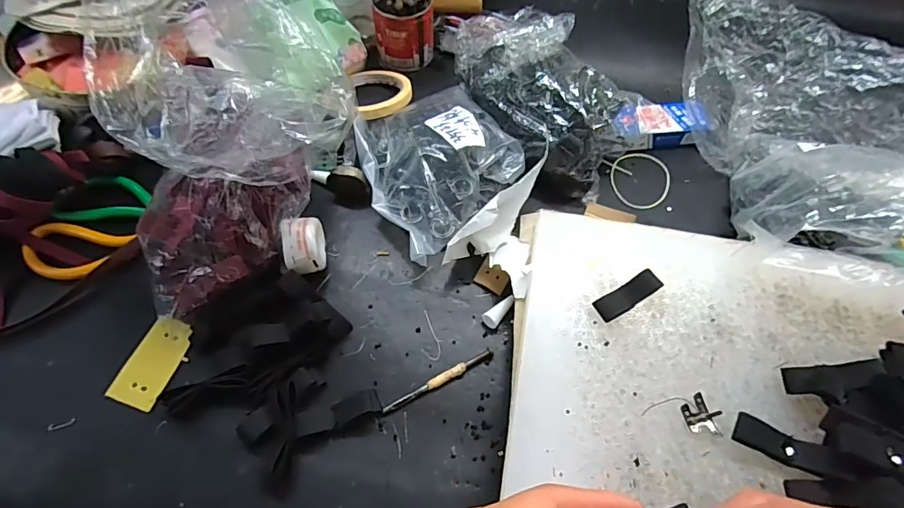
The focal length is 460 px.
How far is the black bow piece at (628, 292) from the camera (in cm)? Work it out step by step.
Opposite edges: (598, 314), (657, 277)
Actual span ≈ 5.2 cm
Span in the image = sqrt((657 - 598)^2 + (314 - 277)^2) = 70 px
Distance = focal length * actual span / span in the image = 460 * 5.2 / 70 = 34.2 cm
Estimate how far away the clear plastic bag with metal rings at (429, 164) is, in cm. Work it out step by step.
Opposite edges: (373, 209), (480, 107)
Actual span ≈ 13.8 cm
Span in the image = sqrt((480 - 373)^2 + (209 - 107)^2) = 148 px
Distance = focal length * actual span / span in the image = 460 * 13.8 / 148 = 42.9 cm
